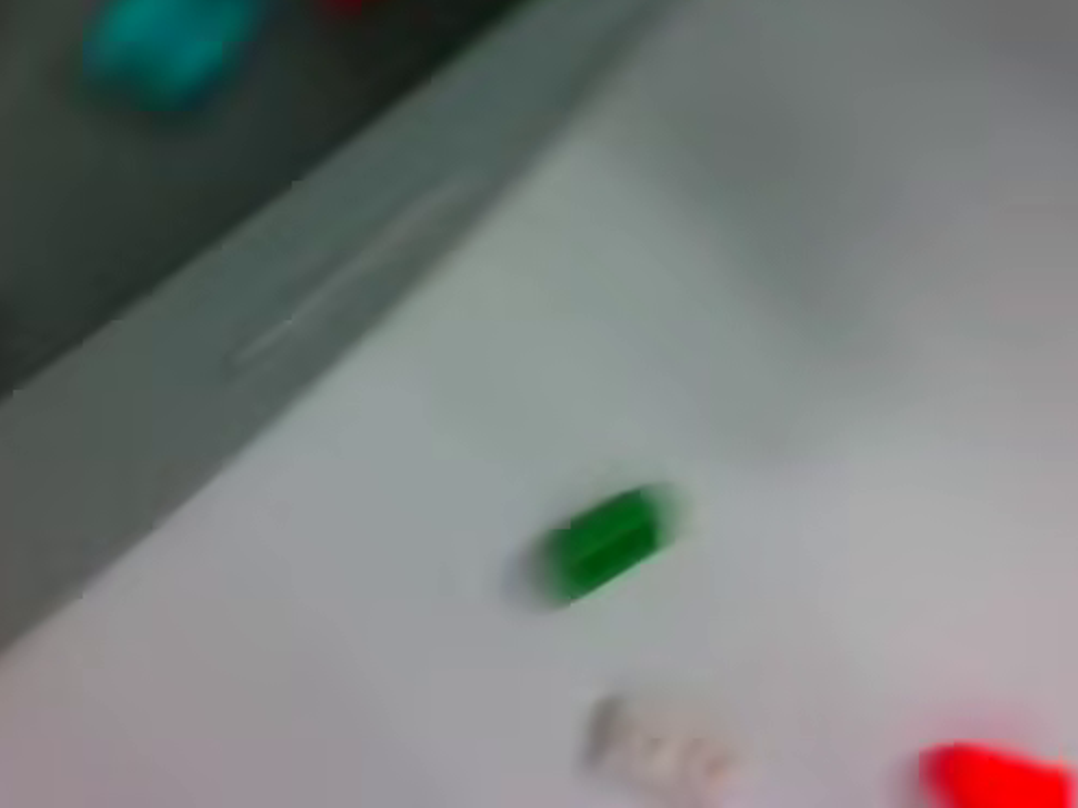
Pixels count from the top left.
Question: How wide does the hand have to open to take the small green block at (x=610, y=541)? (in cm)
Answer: It measures about 1.7 centimetres.

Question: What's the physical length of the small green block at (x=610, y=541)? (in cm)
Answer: Best guess, 3.6 centimetres.

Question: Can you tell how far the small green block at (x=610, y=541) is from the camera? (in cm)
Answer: Close to 31.9 centimetres.

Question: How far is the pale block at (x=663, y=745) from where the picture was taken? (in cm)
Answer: About 31.3 centimetres.

